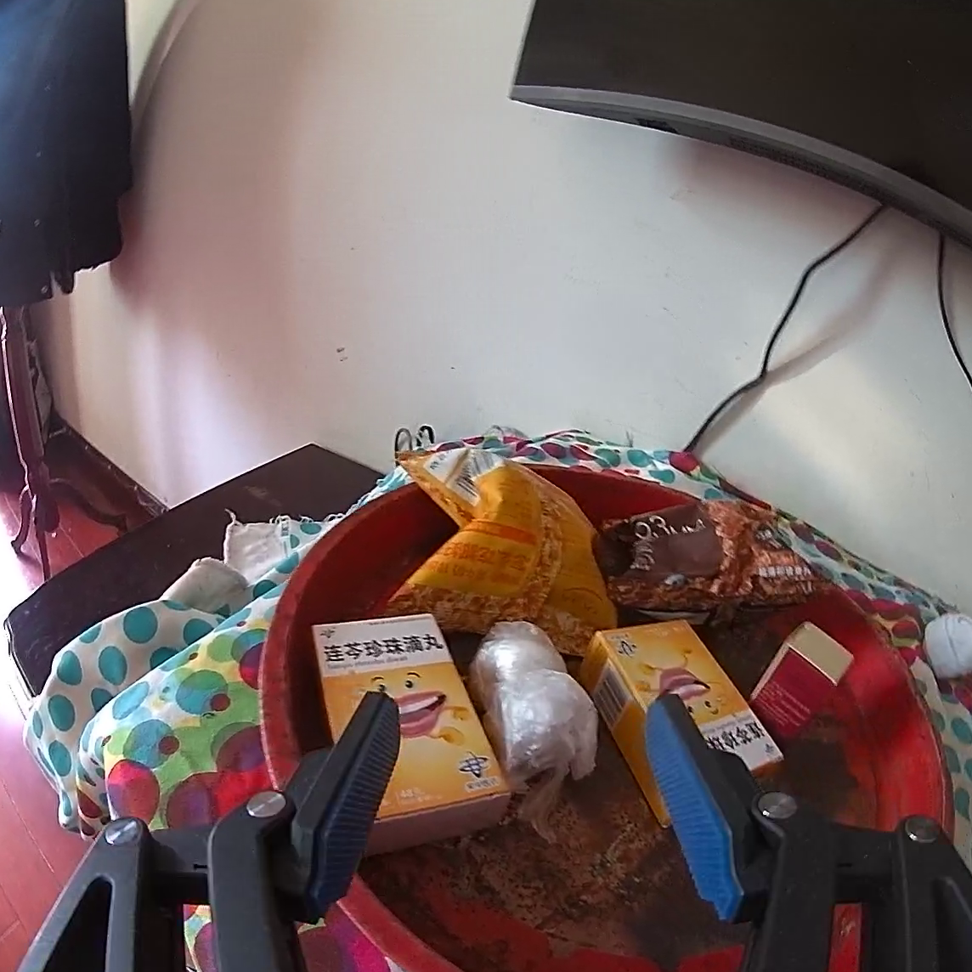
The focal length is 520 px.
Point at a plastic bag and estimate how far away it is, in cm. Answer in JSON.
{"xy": [537, 712], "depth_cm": 16.9}
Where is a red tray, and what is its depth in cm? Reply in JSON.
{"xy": [584, 942], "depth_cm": 14.0}
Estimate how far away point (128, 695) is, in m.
0.18
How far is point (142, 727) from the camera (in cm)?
16.4
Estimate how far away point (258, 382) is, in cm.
71.1
